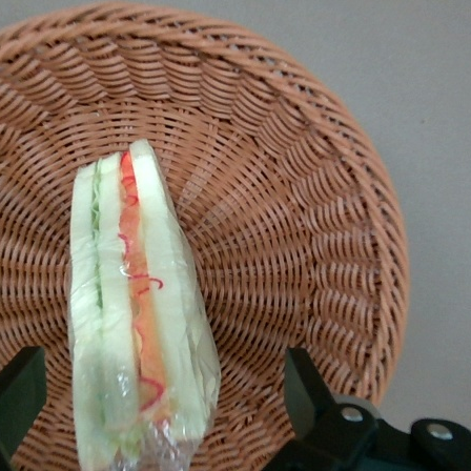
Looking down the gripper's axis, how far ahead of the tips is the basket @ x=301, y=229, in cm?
9.6 centimeters

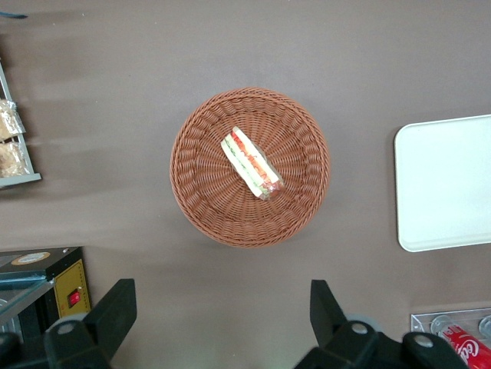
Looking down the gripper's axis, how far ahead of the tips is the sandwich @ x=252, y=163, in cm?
34.9 centimeters

